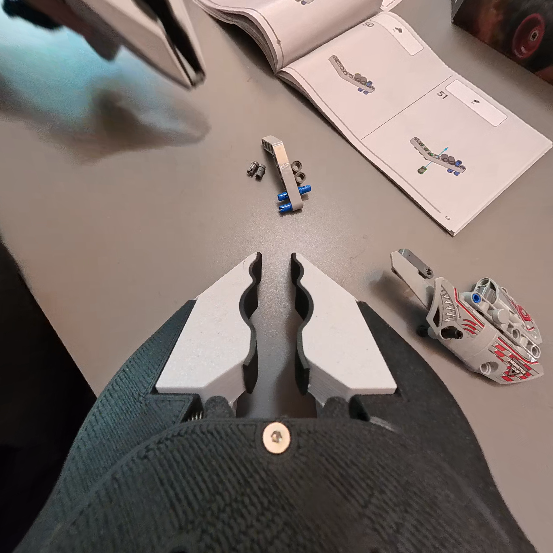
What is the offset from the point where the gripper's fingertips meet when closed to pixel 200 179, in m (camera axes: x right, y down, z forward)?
(-0.056, -0.057, 0.018)

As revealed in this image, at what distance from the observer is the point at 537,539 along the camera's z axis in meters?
0.117

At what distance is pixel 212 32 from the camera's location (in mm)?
212

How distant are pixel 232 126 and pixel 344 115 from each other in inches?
3.57

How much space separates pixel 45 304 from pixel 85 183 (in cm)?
8.8

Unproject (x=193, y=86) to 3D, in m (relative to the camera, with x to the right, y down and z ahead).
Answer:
(-0.055, -0.126, 0.154)

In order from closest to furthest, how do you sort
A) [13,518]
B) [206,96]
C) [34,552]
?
[34,552] < [13,518] < [206,96]

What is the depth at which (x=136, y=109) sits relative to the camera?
18.7cm

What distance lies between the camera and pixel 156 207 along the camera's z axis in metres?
0.164

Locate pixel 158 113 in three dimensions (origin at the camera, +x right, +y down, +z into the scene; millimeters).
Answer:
(-95, -131, 186)

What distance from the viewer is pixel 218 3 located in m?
0.217

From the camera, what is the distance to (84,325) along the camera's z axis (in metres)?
0.141

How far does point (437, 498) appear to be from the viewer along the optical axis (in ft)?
0.137

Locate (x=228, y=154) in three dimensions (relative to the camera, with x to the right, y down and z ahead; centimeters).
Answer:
(-3.7, -9.3, 17.7)

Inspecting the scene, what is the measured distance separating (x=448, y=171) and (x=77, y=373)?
0.288 metres

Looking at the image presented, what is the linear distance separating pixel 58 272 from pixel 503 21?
403 millimetres

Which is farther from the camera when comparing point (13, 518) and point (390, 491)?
point (13, 518)

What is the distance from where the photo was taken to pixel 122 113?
185mm

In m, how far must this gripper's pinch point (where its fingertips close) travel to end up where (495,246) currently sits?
0.152

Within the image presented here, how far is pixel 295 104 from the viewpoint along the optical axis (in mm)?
192

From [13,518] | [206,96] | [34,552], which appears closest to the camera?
[34,552]

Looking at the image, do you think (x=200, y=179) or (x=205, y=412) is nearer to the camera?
(x=205, y=412)

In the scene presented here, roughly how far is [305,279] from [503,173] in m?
0.192

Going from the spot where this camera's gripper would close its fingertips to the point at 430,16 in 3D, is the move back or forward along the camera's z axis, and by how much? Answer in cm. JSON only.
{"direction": "forward", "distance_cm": 7.2}

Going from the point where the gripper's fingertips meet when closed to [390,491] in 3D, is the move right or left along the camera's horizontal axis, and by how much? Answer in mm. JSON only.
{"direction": "right", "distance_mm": 21}

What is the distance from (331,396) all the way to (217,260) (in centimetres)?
11.3
